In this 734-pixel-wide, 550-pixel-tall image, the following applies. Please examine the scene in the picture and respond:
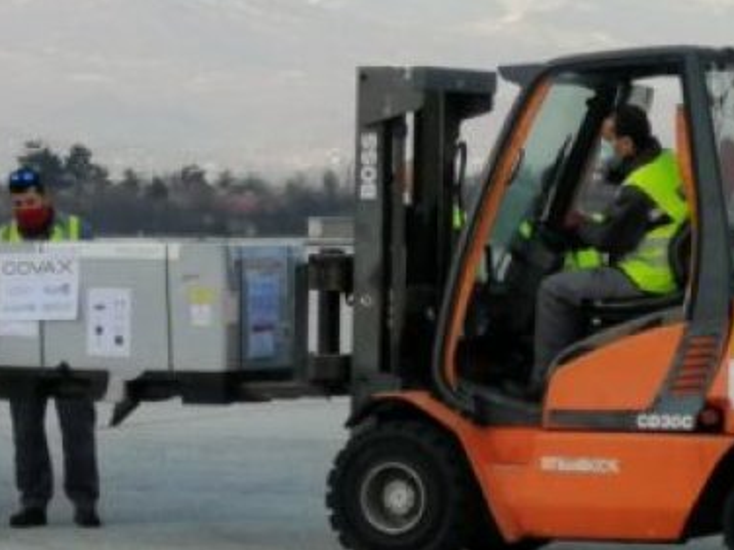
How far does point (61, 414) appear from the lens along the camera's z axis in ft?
47.6

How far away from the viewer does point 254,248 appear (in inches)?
532

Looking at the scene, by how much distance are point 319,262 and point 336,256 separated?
8cm

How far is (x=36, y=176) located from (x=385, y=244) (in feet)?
7.94

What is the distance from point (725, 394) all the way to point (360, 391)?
1552 millimetres

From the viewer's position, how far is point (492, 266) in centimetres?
1283

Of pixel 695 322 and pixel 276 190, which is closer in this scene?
pixel 695 322

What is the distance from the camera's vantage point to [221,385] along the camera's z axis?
531 inches

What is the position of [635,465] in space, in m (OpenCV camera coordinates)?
(1.00, 0.71, 12.34)

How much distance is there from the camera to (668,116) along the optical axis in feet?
41.5

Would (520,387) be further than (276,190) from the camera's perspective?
No

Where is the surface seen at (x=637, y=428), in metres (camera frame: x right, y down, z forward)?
(1.01, 0.57, 12.34)

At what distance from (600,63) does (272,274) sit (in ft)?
6.09

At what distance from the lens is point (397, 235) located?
13026 millimetres

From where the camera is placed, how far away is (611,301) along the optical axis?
41.2ft

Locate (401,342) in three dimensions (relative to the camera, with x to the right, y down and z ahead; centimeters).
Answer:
(13, 27, 1299)

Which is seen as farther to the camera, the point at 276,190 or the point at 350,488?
the point at 276,190

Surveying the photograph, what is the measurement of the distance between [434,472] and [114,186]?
1960 inches

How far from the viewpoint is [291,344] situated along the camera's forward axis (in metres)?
13.7

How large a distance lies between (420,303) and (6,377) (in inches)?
77.9

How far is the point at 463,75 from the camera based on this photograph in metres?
13.3
